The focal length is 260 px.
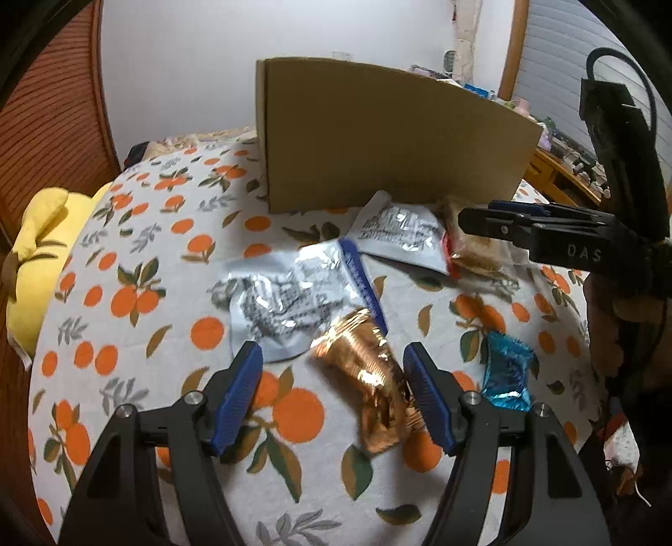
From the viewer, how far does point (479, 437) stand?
0.179 ft

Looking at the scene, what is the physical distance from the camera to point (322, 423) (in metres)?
0.10

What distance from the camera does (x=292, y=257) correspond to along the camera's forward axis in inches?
5.90

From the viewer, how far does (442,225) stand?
0.705 feet

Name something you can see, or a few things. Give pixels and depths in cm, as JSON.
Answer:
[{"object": "gold packet", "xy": [369, 379], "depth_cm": 10.4}, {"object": "orange-print cloth", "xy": [125, 261], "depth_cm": 15.3}]

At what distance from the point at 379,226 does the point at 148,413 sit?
0.578 feet

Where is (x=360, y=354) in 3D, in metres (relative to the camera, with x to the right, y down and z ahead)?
(0.011, 0.033, 0.110)

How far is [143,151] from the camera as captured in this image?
2.349 ft

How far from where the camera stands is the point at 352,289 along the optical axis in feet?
0.48

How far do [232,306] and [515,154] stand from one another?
308 millimetres

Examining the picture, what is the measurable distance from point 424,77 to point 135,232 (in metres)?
0.26

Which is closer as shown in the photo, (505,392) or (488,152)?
(505,392)

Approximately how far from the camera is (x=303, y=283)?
0.447 feet

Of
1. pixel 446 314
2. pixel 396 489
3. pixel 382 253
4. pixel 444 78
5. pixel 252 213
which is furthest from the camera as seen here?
pixel 444 78

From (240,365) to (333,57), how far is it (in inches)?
87.10

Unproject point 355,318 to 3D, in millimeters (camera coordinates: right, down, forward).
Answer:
(10, 19, 122)

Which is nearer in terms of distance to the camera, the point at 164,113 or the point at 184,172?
the point at 184,172

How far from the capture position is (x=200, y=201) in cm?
20.9
